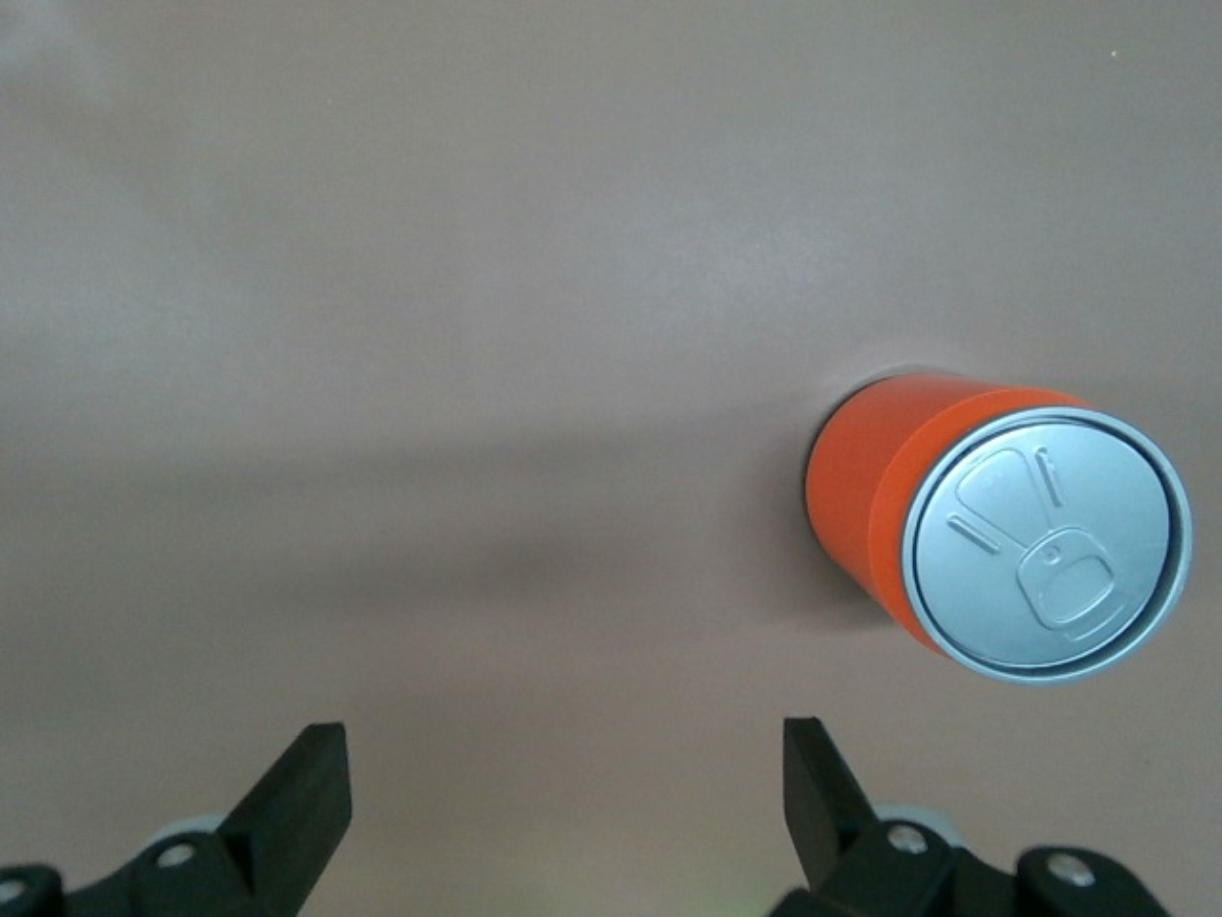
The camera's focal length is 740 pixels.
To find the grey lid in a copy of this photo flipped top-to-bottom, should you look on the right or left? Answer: Right
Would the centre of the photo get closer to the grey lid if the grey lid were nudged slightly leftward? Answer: Yes
